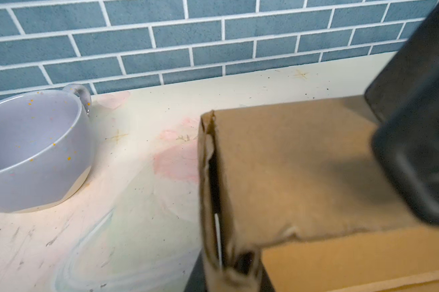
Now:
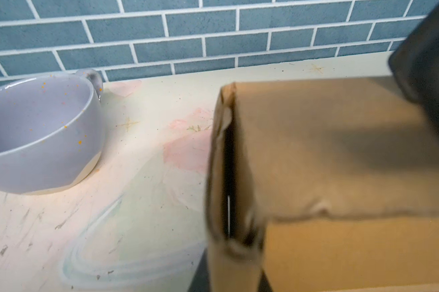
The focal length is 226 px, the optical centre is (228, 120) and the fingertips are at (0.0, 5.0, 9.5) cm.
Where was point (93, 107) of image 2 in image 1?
[82, 122]
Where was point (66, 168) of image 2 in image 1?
[56, 185]
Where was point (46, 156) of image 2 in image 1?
[35, 174]
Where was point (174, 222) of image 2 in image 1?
[166, 232]
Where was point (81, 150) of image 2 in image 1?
[70, 165]
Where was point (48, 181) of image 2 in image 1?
[38, 199]
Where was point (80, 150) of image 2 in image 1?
[70, 166]
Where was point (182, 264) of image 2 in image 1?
[174, 273]
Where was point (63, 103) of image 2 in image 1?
[51, 119]
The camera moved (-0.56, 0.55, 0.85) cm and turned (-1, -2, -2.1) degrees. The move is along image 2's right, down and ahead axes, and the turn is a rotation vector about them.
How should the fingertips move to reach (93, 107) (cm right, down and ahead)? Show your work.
Same point in image 1: (82, 122)
Lens distortion: small
Without the rotation = (82, 122) rotated by (1, 2, 2.1) degrees = (93, 113)
Parallax in y = 113 − 107 = 6 px, too small to triangulate
Estimated depth ≈ 21.8 cm
Right of the camera = (x − centre x) × depth / focal length = (93 − 228) × 21.8 / 226 = -13.0 cm
Down from the camera = (y − centre y) × depth / focal length = (107 − 120) × 21.8 / 226 = -1.3 cm
Offset = (right, down, depth) − fingertips = (-13.0, -1.3, 21.8) − (0.0, 5.0, 9.5) = (-13.0, -6.3, 12.3) cm
Between the fingers? no
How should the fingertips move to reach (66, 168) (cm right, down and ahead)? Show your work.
Same point in image 1: (56, 185)
Lens distortion: small
Without the rotation = (56, 185) rotated by (1, 2, 2.1) degrees = (67, 173)
Parallax in y = 173 − 168 = 5 px, too small to triangulate
Estimated depth ≈ 20.7 cm
Right of the camera ≈ -14.8 cm
Down from the camera ≈ 4.1 cm
Offset = (right, down, depth) − fingertips = (-14.8, 4.1, 20.7) − (0.0, 5.0, 9.5) = (-14.8, -0.9, 11.2) cm
Between the fingers? no
